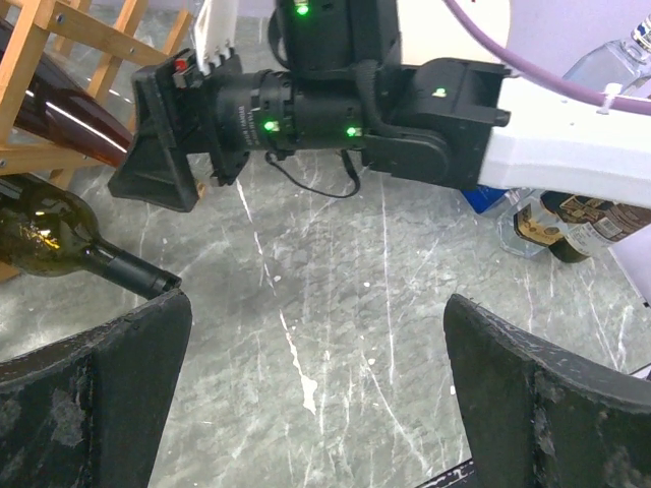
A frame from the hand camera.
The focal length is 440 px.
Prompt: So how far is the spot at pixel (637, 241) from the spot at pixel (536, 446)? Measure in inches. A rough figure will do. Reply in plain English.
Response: The real-world distance between the spot at pixel (637, 241) and the spot at pixel (536, 446) is approximately 33 in.

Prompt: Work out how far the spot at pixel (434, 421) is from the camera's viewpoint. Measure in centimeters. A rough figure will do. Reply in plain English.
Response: In camera coordinates, the spot at pixel (434, 421) has a depth of 48 cm.

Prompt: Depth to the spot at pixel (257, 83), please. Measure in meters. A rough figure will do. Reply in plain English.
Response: From the lens, the spot at pixel (257, 83) is about 0.30 m away.

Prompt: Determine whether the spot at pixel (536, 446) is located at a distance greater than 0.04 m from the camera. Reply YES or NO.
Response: YES

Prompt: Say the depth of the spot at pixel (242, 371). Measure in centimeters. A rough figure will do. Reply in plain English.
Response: The estimated depth of the spot at pixel (242, 371) from the camera is 44 cm.

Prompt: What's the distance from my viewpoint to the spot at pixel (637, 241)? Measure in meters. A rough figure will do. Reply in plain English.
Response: The spot at pixel (637, 241) lies at roughly 0.75 m from the camera.

